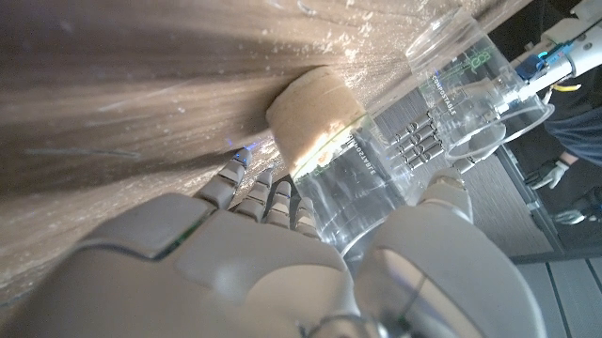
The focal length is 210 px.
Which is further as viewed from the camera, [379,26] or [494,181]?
[494,181]

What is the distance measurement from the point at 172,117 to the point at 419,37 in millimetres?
247

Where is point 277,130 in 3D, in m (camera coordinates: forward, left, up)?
(0.135, 0.018, 0.028)

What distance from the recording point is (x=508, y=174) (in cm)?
161.7

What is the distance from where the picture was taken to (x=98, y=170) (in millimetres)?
94

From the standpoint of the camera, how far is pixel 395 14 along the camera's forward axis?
0.139m

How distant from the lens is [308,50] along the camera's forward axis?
0.369ft

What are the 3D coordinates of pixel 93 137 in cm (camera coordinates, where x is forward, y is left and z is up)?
(7.6, 7.7, 1.3)

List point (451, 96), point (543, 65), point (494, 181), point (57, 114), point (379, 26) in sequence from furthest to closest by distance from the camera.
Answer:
point (494, 181), point (543, 65), point (451, 96), point (379, 26), point (57, 114)

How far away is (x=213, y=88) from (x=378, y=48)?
0.480 ft

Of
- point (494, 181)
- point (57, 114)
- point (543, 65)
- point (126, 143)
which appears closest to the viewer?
point (57, 114)

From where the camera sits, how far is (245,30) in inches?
2.98

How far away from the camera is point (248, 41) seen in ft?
0.266

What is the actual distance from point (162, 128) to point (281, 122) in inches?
2.49

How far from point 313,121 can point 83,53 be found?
0.092 metres

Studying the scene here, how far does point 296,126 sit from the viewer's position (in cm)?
12.6

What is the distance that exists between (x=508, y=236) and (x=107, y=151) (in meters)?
2.420

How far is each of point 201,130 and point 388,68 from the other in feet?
0.775

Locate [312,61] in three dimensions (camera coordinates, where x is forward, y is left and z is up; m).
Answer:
(0.126, -0.005, 0.064)

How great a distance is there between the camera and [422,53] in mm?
235

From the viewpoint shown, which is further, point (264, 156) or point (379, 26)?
point (264, 156)

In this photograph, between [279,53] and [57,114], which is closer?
[57,114]

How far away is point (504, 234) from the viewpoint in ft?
5.643
